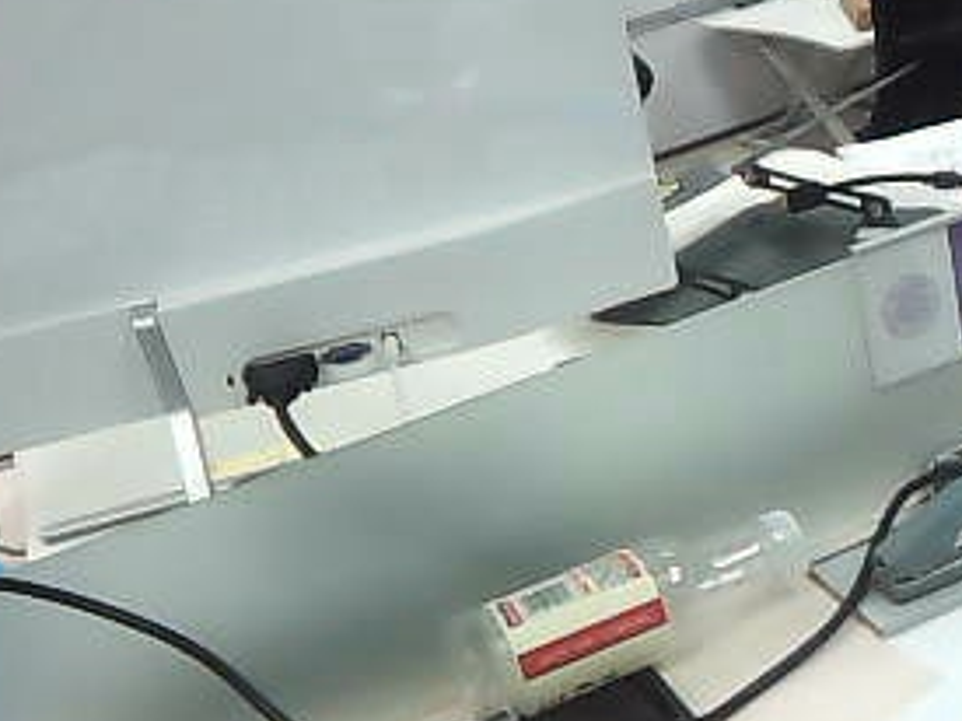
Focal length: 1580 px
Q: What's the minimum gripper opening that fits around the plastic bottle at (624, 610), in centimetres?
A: 6.5cm
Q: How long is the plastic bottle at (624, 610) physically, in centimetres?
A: 19.5cm
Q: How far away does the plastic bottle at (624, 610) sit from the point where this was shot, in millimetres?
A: 824mm
